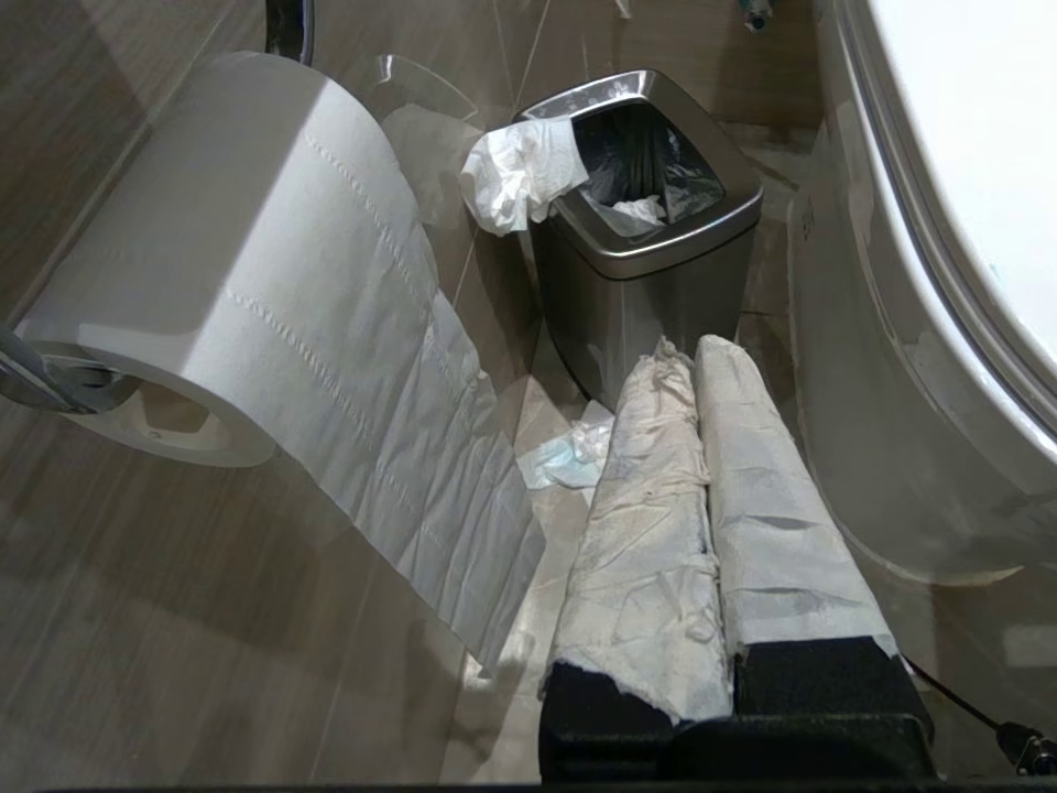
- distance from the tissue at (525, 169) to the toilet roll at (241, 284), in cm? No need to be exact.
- about 48 centimeters
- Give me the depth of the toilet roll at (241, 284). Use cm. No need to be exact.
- about 18 centimeters
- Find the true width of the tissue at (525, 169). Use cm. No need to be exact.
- about 10 centimeters
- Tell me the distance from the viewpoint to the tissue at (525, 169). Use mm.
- about 624 millimeters
